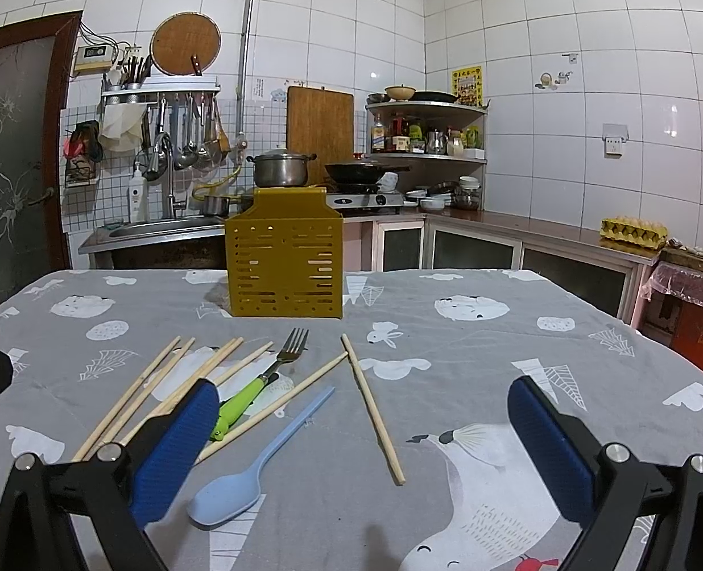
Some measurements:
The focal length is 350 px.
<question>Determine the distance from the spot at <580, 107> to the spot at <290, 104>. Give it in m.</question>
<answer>Straight line: 1.58 metres.</answer>
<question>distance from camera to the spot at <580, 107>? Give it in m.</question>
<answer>It's roughly 1.38 metres from the lens.</answer>
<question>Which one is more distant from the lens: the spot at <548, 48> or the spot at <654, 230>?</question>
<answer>the spot at <548, 48></answer>
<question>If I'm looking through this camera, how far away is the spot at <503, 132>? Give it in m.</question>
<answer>Roughly 1.82 metres.</answer>
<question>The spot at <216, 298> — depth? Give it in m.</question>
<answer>Roughly 0.50 metres.</answer>
